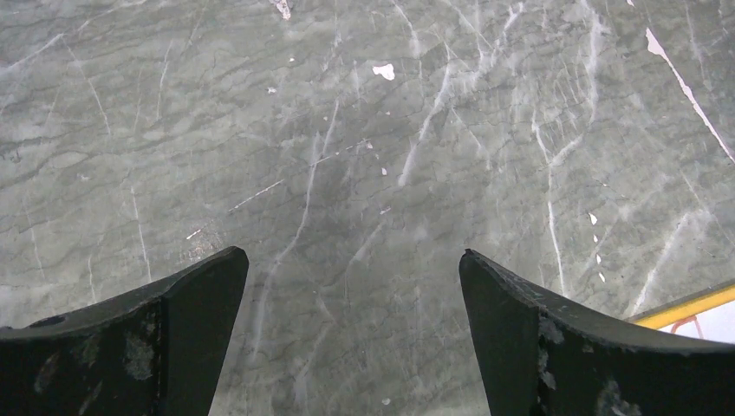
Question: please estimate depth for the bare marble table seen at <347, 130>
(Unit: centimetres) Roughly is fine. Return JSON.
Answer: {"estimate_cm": 20}

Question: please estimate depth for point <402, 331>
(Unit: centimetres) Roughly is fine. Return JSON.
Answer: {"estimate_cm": 17}

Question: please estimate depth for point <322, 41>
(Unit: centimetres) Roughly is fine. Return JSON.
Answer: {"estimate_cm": 21}

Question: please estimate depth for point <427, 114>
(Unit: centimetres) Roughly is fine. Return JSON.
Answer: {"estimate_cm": 20}

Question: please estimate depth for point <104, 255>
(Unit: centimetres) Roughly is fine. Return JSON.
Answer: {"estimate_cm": 16}

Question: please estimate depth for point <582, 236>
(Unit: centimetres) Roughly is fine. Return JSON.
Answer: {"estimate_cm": 19}

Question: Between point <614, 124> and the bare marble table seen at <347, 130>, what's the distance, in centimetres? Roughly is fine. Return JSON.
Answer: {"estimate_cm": 15}

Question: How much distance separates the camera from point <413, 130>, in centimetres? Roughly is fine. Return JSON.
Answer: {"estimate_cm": 20}

